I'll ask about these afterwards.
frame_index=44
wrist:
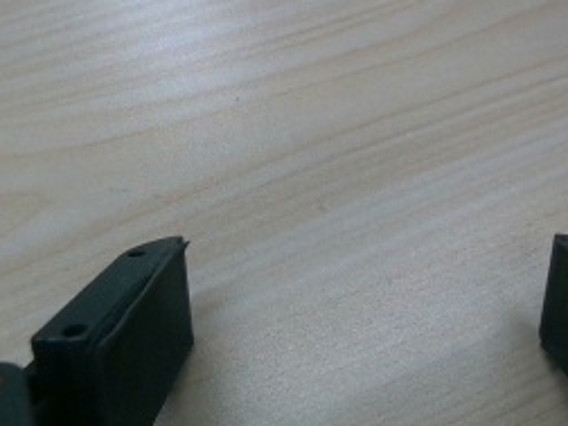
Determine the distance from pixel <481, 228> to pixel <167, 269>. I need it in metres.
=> It comes to 0.075 metres.
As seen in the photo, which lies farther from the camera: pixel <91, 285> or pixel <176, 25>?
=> Pixel <176, 25> is deeper.
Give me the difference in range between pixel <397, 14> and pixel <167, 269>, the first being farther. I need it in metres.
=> My estimate is 0.074 metres.
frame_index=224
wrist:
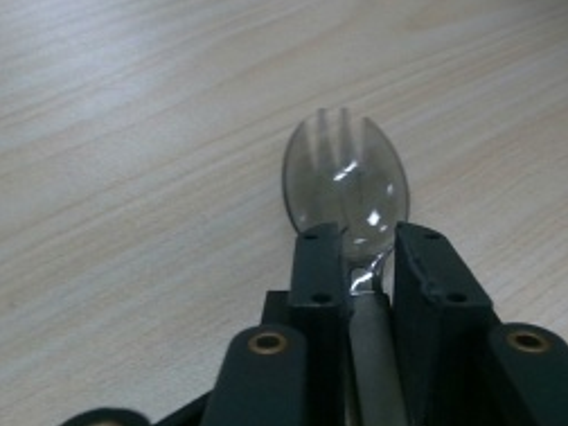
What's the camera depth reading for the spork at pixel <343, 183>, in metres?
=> I'd say 0.120 metres.
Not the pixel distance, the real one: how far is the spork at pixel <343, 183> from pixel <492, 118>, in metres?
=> Approximately 0.059 metres.
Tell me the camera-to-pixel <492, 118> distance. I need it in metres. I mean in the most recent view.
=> 0.145 metres.
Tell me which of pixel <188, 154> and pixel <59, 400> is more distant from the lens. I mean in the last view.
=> That would be pixel <188, 154>.
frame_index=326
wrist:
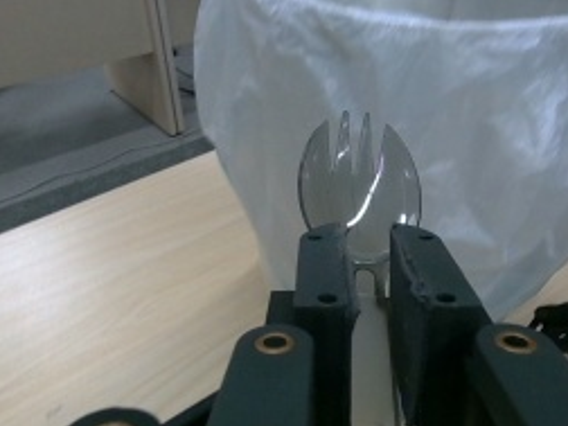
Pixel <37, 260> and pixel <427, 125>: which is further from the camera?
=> Pixel <37, 260> is the farther one.
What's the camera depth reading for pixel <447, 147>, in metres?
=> Somewhere near 0.176 metres.
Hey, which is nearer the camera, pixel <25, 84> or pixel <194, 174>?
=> Going with pixel <194, 174>.
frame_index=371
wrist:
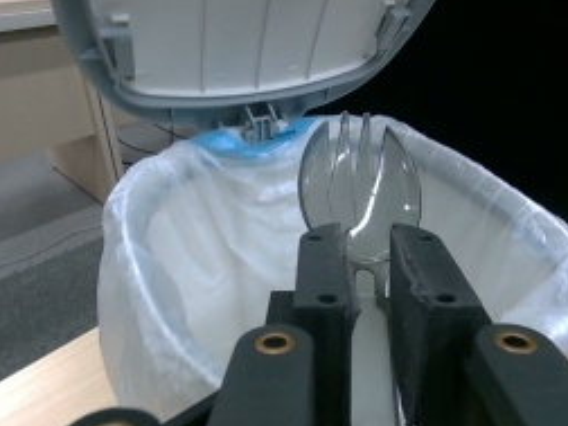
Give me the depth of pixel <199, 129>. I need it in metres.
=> Its depth is about 0.299 metres.
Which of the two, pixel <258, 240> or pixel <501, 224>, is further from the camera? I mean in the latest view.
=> Probably pixel <258, 240>.
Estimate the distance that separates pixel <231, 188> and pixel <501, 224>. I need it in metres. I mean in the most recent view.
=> It's about 0.154 metres.
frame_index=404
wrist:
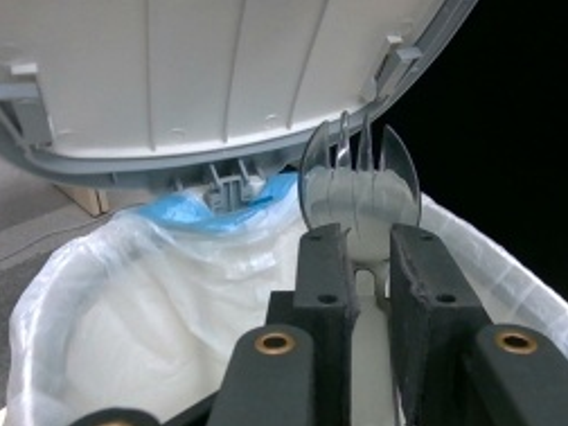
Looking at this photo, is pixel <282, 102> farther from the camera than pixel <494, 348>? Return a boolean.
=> true
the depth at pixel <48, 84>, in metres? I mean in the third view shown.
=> Pixel <48, 84> sits about 2.221 metres away.
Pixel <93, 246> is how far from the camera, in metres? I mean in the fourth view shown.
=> 1.673 metres, roughly.
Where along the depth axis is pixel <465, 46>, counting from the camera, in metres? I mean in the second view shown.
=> Its depth is about 0.164 metres.
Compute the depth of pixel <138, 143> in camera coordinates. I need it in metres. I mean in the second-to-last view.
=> The camera is 2.201 metres from pixel <138, 143>.
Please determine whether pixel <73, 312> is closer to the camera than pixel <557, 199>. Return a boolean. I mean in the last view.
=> true
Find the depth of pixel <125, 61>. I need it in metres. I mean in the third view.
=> Its depth is about 1.915 metres.
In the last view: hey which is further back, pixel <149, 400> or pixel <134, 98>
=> The farther one is pixel <149, 400>.
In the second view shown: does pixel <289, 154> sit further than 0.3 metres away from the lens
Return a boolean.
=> false
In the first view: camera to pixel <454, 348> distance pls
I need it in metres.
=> Roughly 0.102 metres.
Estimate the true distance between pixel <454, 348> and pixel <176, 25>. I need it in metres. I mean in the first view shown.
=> The distance is about 0.128 metres.
